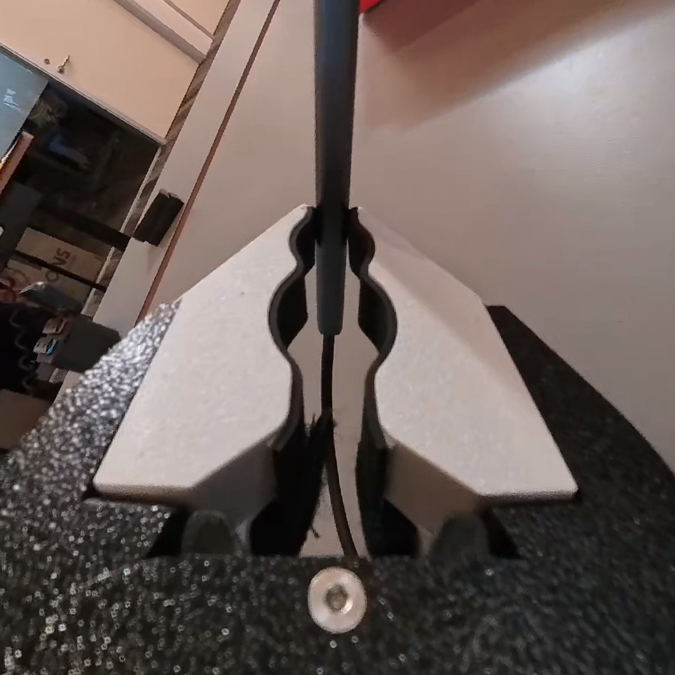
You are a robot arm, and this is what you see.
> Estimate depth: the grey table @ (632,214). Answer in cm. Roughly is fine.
~15cm
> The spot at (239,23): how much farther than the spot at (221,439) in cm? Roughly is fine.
~58cm
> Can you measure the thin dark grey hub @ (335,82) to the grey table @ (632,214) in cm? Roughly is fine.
~11cm
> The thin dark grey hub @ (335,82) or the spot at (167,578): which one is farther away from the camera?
the thin dark grey hub @ (335,82)
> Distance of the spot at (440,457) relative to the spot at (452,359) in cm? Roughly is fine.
~2cm
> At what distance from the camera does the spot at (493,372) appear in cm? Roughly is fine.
~8cm
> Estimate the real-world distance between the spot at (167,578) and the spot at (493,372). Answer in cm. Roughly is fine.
~6cm
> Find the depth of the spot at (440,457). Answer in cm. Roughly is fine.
~7cm
